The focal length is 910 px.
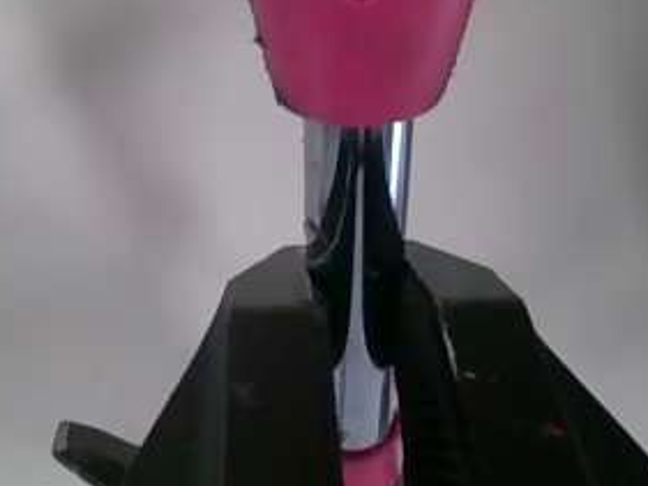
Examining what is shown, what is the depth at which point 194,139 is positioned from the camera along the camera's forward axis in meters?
0.119

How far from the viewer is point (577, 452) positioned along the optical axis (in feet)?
0.220

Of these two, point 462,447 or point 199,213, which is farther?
point 199,213

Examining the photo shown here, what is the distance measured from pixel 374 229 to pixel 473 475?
2.9 centimetres

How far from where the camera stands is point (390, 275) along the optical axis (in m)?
0.091

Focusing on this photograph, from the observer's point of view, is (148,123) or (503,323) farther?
(148,123)

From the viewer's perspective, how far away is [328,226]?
0.289 ft

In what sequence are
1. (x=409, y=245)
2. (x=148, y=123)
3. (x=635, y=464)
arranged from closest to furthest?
1. (x=635, y=464)
2. (x=409, y=245)
3. (x=148, y=123)

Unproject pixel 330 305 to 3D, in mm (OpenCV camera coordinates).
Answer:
(1, 6, 91)

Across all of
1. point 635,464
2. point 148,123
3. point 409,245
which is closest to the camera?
point 635,464

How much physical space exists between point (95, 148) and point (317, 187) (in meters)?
0.041

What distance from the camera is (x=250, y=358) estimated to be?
0.074 m

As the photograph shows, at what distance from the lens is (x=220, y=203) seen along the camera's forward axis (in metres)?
0.125

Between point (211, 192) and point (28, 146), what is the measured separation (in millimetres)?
25

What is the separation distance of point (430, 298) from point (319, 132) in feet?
0.060

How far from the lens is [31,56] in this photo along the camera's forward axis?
108mm

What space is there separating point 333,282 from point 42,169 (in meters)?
0.047

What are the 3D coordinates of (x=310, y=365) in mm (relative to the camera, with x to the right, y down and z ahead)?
(-1, 10, 74)

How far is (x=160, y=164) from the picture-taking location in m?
0.119

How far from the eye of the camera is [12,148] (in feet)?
0.371

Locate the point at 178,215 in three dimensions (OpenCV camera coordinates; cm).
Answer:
(-2.0, -0.4, 12.4)
